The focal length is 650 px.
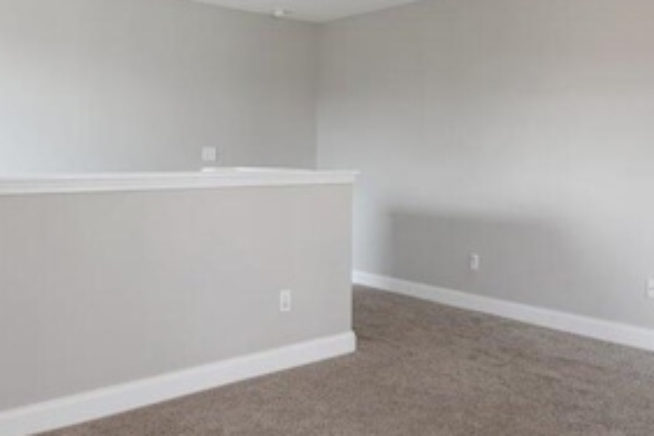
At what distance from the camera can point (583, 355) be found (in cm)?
403

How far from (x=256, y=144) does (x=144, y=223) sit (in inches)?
125

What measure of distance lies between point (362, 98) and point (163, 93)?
1.83 metres

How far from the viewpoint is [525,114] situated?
479cm

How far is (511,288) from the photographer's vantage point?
500cm

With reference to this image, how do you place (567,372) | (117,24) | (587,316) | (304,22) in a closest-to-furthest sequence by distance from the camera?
(567,372)
(587,316)
(117,24)
(304,22)

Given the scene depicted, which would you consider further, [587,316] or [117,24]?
[117,24]

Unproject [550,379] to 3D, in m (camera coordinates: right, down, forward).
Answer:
(1.28, 0.90, 3.64)

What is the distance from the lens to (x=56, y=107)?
5410 mm

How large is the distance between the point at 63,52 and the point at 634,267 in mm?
4634

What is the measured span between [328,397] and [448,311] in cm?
202

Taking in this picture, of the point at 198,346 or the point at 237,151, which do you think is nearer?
the point at 198,346

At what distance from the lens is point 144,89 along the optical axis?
5809mm

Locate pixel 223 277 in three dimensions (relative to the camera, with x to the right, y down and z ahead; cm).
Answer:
(-54, 31, 372)

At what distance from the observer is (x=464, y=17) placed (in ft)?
17.1

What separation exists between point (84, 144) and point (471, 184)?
3.19 m

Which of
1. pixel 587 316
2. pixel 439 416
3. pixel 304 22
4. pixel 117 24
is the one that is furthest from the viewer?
pixel 304 22

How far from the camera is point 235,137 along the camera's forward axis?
21.0ft

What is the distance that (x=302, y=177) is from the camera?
13.1 feet

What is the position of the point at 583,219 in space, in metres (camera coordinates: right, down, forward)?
(1.84, 0.01, 4.47)

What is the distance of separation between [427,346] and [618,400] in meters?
1.31

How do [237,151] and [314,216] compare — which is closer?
[314,216]

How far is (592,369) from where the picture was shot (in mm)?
3766
